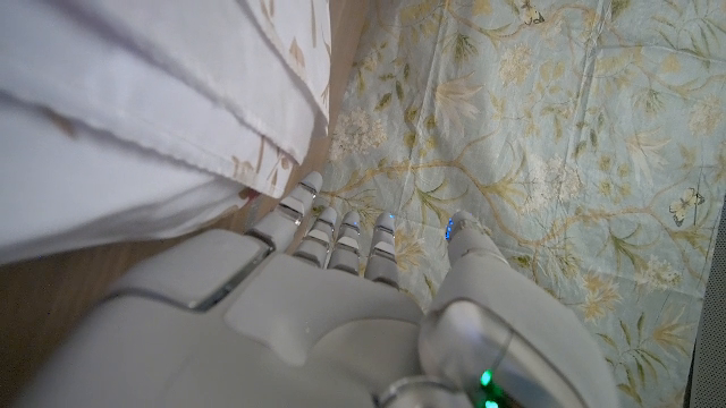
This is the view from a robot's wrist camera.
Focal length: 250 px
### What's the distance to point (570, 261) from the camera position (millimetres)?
About 524 millimetres.

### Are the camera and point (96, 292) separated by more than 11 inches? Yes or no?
no

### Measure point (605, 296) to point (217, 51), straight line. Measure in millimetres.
Looks like 738 millimetres.

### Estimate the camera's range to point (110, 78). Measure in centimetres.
About 4.8 centimetres from the camera.

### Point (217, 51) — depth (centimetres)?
It's 6.8 centimetres away.

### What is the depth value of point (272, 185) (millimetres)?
Around 132 millimetres.

